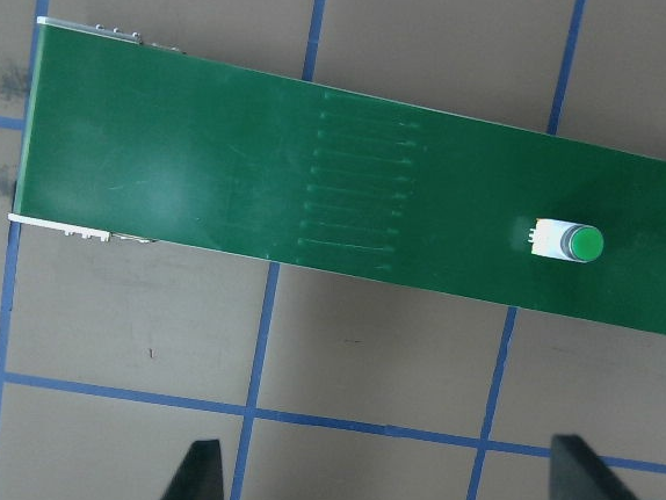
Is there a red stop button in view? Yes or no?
no

From the camera's point of view, is the spot at (x=251, y=4) more than 0.22 m away? Yes or no?
yes

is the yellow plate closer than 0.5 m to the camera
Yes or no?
I don't see the yellow plate anywhere in the frame.

For this image, determine the depth of the spot at (x=364, y=352). Roughly is fine.
0.53 m

